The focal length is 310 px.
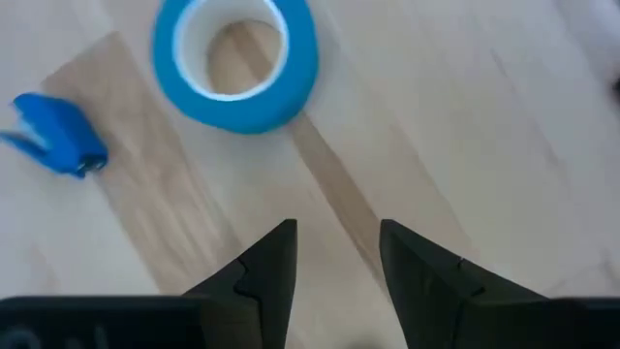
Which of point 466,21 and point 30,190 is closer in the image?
point 466,21

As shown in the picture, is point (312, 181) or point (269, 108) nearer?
point (269, 108)

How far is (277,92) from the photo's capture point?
113 mm

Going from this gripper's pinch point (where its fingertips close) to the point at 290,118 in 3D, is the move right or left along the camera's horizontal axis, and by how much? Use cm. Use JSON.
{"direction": "left", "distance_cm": 1.9}

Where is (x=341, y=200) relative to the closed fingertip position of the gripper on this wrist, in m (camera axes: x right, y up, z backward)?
(0.003, 0.009, -0.027)

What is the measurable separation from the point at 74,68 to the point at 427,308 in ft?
0.578

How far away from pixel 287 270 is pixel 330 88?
0.083 meters

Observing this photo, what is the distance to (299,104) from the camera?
0.402 ft

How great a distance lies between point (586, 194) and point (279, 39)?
14.4 cm

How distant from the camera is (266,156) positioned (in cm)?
13.9

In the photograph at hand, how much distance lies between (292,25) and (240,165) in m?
0.062

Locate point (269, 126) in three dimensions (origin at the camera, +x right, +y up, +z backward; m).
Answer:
(-0.016, 0.020, -0.122)

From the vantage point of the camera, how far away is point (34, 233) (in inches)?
5.93

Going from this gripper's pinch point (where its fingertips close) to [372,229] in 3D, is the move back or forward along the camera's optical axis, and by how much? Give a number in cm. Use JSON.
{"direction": "forward", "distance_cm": 2.6}

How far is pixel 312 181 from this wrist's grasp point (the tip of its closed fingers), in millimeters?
34

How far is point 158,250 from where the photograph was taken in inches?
5.72

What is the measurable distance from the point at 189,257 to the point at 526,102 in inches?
6.33

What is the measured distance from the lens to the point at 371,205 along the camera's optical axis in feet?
0.444

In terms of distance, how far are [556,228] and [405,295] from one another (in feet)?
0.293

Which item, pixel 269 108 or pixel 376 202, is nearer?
pixel 269 108

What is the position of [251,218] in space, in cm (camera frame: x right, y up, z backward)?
(-2.7, -1.8, -14.1)

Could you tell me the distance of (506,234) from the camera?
131 millimetres

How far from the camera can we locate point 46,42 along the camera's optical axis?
0.146 meters

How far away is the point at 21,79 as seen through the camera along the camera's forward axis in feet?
0.485

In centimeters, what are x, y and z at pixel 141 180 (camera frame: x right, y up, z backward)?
(-7.9, -0.2, -14.5)
